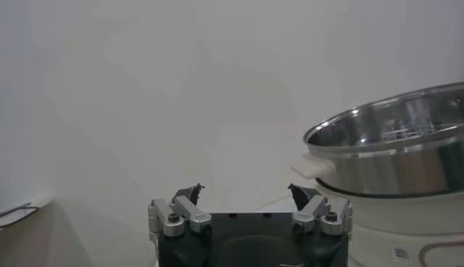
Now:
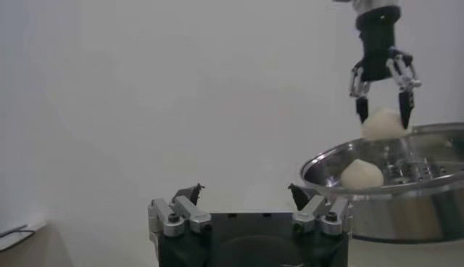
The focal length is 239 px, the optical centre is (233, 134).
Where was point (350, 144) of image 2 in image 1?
[354, 110]
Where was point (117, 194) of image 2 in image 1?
[118, 171]
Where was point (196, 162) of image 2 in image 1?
[197, 136]
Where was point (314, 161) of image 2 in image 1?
[318, 128]
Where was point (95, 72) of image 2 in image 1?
[89, 45]
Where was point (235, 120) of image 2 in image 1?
[235, 92]
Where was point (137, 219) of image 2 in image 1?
[139, 195]
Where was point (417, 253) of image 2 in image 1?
[422, 207]
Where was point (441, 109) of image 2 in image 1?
[447, 77]
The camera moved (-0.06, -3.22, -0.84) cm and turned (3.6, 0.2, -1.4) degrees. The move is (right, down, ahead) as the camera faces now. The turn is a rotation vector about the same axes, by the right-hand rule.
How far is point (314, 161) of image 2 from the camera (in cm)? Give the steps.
Match in image 1: (318, 128)
Lens distortion: small
Corrected for the turn = (318, 128) rotated by (-3.6, -0.2, 1.4) degrees = (317, 145)
Shift in y = 145 - 161 = -16 px
Pixels from centre = 145 - 134 = 11 px
Depth = (focal length × move down - pixels from centre × move ahead) / shift = (239 × (-3.22) - 11 × (-0.84)) / (-16) = (-769.58 - (-9.24)) / (-16) = -760.34 / (-16) = 47.5 cm
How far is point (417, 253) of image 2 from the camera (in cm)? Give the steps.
Match in image 1: (422, 207)
Lens distortion: small
Corrected for the turn = (422, 207) rotated by (-3.6, -0.2, 1.4) degrees = (423, 228)
Shift in y = 228 - 253 = -25 px
Pixels from centre = 228 - 134 = 94 px
Depth = (focal length × move down - pixels from centre × move ahead) / shift = (239 × (-3.22) - 94 × (-0.84)) / (-25) = (-769.58 - (-78.96)) / (-25) = -690.62 / (-25) = 27.6 cm
